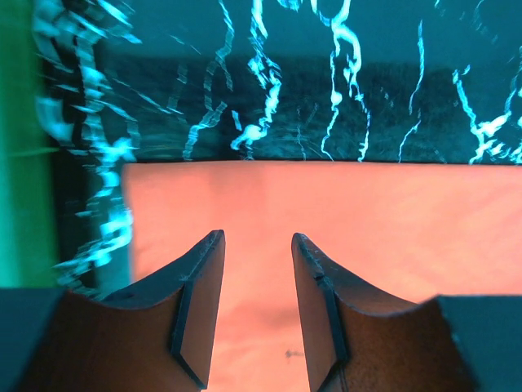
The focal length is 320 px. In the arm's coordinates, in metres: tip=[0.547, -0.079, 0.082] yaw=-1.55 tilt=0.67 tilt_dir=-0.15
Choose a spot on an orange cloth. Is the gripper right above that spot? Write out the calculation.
Orange cloth: at (422, 230)
Going straight down, the gripper lands at: (247, 208)
Error right in the image ≈ 0.128 m
Error up in the image ≈ -0.019 m
Image right, in the arm's axes = (cos(yaw), sin(yaw)) = (cos(-1.55), sin(-1.55)) = (0.021, -1.000)
Image up, in the arm's axes = (-sin(yaw), cos(yaw)) = (1.000, 0.021)
Move = error right * image right + error up * image up = 0.128 * (0.021, -1.000) + (-0.019) * (1.000, 0.021) = (-0.016, -0.128) m
Goal = tip + move = (0.547, -0.079) + (-0.016, -0.128) = (0.531, -0.207) m
Distance to move = sqrt((-0.016)^2 + (-0.128)^2) = 0.129 m
Lined up (within 0.02 m)? 0.129 >= 0.02, so no
